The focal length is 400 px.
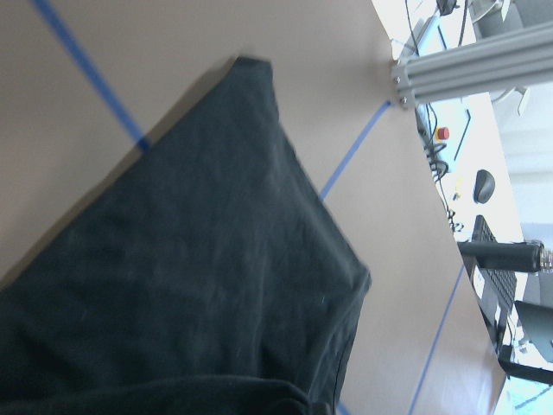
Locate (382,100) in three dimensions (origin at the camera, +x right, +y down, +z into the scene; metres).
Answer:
(0.148, -0.154, 0.566)

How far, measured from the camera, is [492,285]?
3.456ft

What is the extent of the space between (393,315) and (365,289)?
0.100 metres

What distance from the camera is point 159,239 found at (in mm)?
307

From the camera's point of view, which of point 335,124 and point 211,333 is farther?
point 335,124

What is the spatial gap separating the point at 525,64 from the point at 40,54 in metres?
0.501

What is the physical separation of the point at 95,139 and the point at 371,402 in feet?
1.564

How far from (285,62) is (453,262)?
53.1 centimetres

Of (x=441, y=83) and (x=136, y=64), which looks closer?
(x=136, y=64)

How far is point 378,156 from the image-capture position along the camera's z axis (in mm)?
558

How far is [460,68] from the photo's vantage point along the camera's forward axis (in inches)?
20.33

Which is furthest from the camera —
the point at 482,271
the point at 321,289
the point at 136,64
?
the point at 482,271

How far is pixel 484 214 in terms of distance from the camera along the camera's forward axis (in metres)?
1.208

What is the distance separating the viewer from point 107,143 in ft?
0.950

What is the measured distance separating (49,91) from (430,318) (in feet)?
2.122

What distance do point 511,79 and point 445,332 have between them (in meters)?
0.451

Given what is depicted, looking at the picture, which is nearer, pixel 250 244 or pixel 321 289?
pixel 250 244

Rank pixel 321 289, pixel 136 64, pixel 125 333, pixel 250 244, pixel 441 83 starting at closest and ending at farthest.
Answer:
1. pixel 125 333
2. pixel 136 64
3. pixel 250 244
4. pixel 321 289
5. pixel 441 83

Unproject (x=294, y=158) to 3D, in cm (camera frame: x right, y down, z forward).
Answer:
(1.8, -5.5, 42.9)

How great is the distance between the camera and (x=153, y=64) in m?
0.316

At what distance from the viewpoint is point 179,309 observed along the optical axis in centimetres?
31.8

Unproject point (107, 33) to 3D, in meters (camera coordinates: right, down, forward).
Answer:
(-0.122, -0.128, 0.290)

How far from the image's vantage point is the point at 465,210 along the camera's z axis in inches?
42.78
